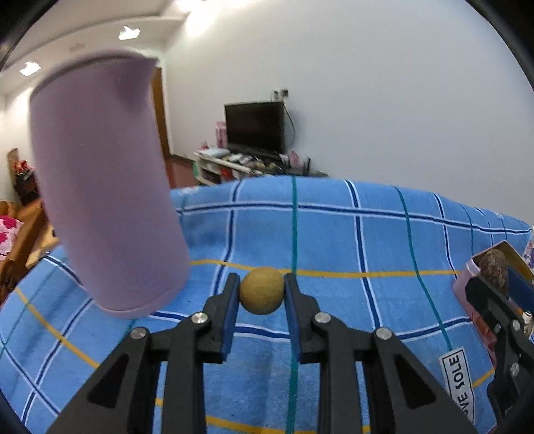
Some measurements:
[request] Which way, left or right in the camera's view, would the small round yellow-brown fruit at pixel (262, 291) move if kicked on the side turned toward the tall lilac kettle at pixel (103, 187)?
[A] left
[B] right
[reply] [B] right
[request] A speaker who always confuses left and right asks for 'the right one' of the small round yellow-brown fruit at pixel (262, 291) and the tall lilac kettle at pixel (103, 187) in this picture. Which do they actually want, the small round yellow-brown fruit at pixel (262, 291) or the tall lilac kettle at pixel (103, 187)?
[A] the tall lilac kettle
[B] the small round yellow-brown fruit
[reply] [A] the tall lilac kettle
